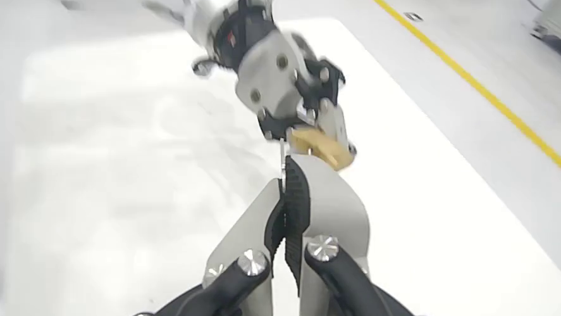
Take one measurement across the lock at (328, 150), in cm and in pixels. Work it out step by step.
Actual size ≈ 5.7 cm
Opposite edges: (289, 132), (352, 162)
Apparent size = √((352 − 289)² + (162 − 132)²) = 70 px
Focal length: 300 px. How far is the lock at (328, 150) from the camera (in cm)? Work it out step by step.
Distance from the camera = focal length × actual size / apparent size = 300 × 5.7 / 70 = 24.4 cm
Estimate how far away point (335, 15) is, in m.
2.16
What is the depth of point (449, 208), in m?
0.40
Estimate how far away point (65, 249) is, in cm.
31.5
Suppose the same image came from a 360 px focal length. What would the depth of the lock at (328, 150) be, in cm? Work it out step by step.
Distance from the camera = focal length × actual size / apparent size = 360 × 5.7 / 70 = 29.3 cm
